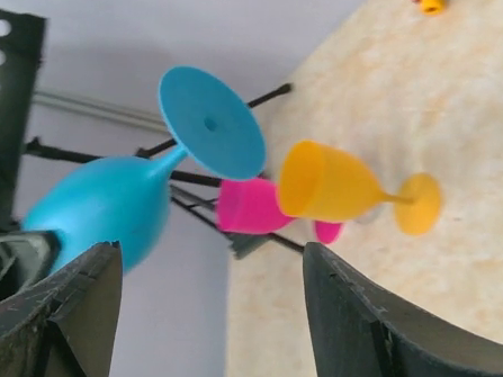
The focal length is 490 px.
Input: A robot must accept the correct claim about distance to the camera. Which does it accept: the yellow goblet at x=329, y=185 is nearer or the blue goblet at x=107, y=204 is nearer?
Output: the blue goblet is nearer
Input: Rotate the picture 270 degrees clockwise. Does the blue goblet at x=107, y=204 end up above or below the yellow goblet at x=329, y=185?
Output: below
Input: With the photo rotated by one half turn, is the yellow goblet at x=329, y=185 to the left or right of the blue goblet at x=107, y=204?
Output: left
